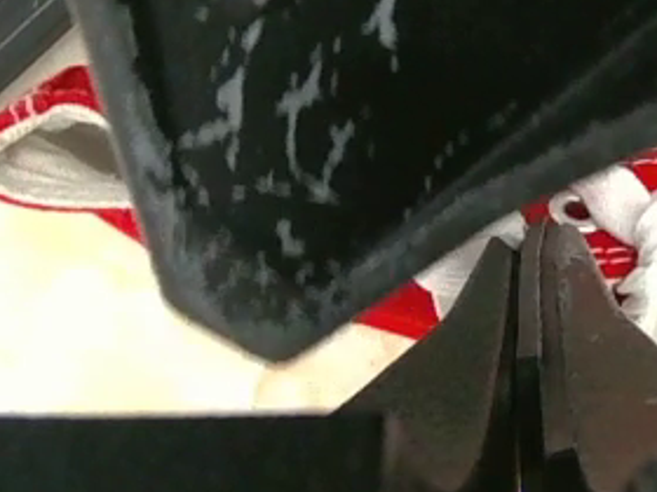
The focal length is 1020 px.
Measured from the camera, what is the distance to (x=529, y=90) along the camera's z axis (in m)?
0.065

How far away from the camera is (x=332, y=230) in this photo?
78mm

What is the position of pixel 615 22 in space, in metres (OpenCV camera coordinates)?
(0.018, -0.014, 0.060)

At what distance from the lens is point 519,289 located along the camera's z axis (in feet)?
0.378

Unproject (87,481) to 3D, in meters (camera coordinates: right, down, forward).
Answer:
(-0.008, 0.008, 0.038)

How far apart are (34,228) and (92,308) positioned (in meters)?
0.026

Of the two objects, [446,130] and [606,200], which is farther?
[606,200]

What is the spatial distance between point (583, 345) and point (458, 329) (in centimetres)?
1.4

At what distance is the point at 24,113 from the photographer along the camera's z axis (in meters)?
0.181

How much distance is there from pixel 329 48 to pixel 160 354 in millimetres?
198

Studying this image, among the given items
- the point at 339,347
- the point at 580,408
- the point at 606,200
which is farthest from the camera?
the point at 339,347

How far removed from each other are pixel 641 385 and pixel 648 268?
0.230ft

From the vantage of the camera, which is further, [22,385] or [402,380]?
[22,385]

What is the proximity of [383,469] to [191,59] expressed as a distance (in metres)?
0.040

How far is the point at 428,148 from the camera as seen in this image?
7.0 centimetres

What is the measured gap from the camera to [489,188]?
71 mm

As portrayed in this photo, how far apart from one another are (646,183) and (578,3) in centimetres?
11.1

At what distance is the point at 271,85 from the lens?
0.229ft

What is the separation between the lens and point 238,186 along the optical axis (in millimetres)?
76

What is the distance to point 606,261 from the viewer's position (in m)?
0.156

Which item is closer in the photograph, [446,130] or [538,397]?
[446,130]

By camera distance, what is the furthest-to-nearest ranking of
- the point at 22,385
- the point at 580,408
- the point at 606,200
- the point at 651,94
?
the point at 22,385 → the point at 606,200 → the point at 580,408 → the point at 651,94

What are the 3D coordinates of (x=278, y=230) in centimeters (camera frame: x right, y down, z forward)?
(-0.3, -0.1, 7.9)
